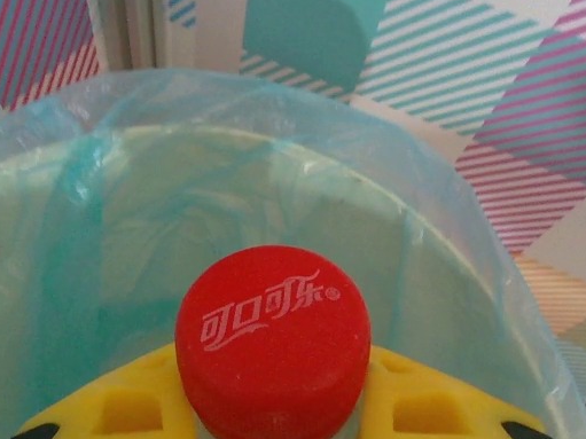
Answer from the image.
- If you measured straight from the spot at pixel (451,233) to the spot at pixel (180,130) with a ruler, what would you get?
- Estimated: 12.8 cm.
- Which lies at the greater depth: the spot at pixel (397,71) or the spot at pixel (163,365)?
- I think the spot at pixel (397,71).
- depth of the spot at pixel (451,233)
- 19.8 cm or so.
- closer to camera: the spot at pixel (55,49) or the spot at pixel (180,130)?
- Pretty sure it's the spot at pixel (180,130).
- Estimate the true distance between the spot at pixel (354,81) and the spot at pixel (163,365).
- Approximately 27.2 cm.
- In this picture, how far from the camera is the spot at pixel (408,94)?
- 30.4 cm.
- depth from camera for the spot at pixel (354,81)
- That's 31.1 cm.
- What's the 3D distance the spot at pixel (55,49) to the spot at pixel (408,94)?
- It comes to 23.2 cm.
